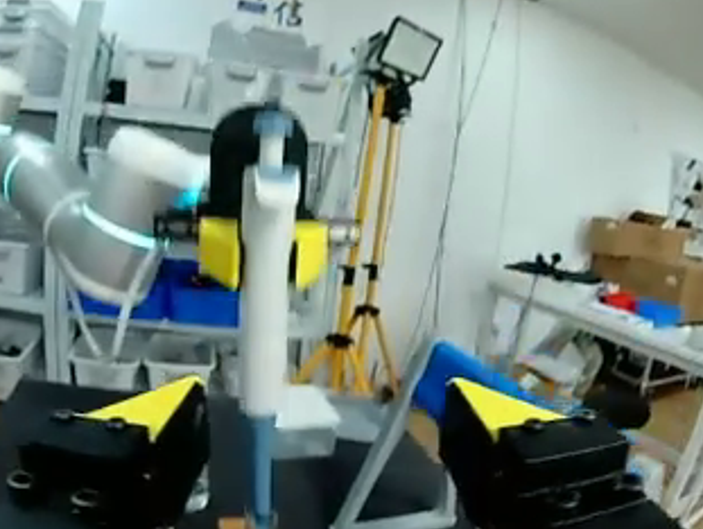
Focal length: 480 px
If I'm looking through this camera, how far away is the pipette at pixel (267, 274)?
20.8 cm.
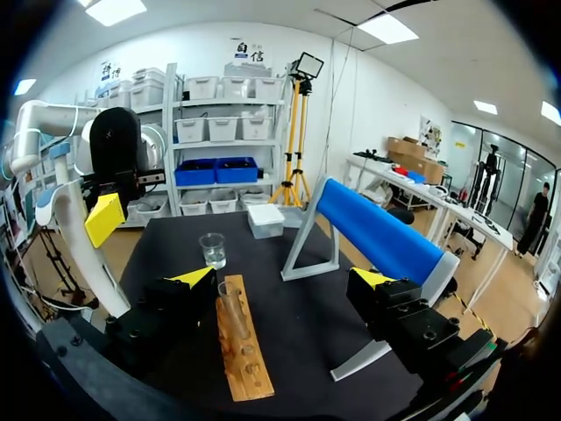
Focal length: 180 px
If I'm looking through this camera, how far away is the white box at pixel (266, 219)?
60.9 cm.
